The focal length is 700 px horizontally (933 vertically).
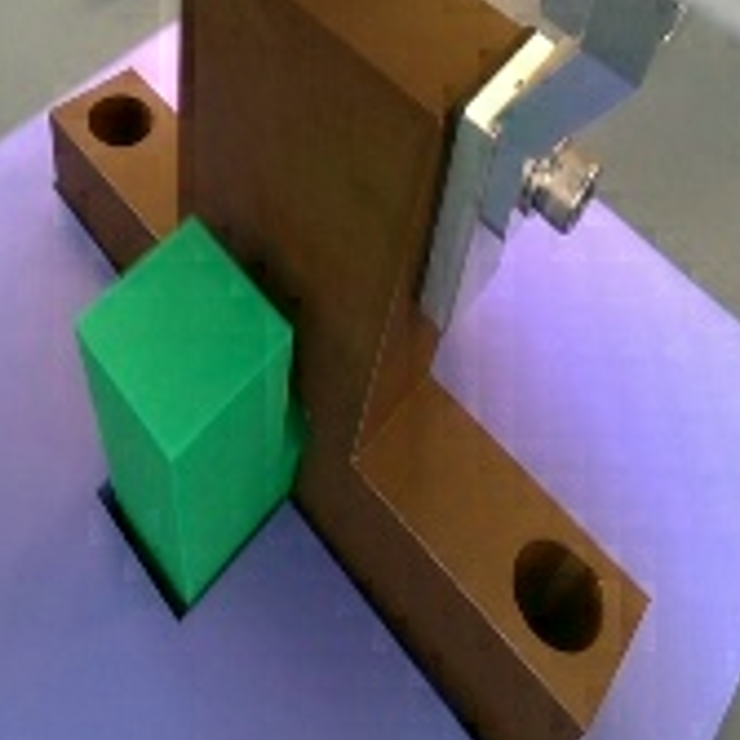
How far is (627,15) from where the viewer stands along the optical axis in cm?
9.1

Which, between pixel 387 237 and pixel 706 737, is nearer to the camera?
pixel 387 237

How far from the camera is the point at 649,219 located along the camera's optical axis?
0.314m

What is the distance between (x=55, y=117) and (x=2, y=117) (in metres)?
0.111

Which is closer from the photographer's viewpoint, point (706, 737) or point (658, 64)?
point (706, 737)

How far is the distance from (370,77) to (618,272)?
136 mm

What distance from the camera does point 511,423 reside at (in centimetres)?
19.7

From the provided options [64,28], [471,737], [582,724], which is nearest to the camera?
[582,724]

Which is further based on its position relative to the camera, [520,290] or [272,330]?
[520,290]

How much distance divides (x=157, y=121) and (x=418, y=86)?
0.123 meters

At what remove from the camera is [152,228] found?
7.36 inches

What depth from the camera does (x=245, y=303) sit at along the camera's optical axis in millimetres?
134

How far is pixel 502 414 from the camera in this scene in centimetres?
19.8

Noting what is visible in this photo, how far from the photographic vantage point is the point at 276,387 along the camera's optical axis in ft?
0.460

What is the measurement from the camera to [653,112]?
0.345 metres

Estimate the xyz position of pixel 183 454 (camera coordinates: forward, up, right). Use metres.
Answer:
(0.120, -0.011, -0.033)

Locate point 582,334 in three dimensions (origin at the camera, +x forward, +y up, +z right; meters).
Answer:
(0.214, 0.008, 0.062)

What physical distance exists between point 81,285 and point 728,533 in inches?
7.18

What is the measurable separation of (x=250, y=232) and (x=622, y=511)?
11.2 cm

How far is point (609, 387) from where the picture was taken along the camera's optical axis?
0.207 metres

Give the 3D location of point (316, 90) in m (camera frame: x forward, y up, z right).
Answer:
(0.124, 0.038, -0.010)

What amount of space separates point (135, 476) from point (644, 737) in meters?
0.122

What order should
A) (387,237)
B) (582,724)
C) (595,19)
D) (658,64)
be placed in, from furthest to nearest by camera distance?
(658,64)
(582,724)
(387,237)
(595,19)
